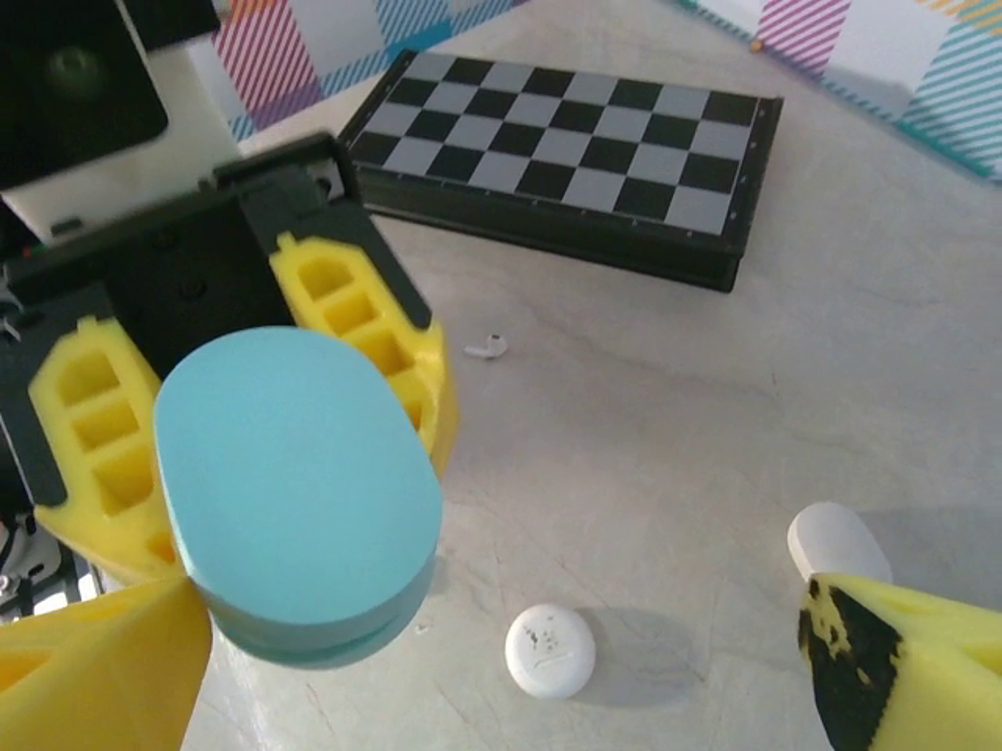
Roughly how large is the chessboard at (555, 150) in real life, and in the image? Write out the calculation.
Physical size ≈ 35.1 cm
Endpoints: (362, 107), (756, 196)
Size in pixels = √((756 - 362)² + (196 - 107)²) = 404 px
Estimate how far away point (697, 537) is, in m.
0.373
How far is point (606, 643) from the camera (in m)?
0.348
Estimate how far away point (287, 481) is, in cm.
9.7
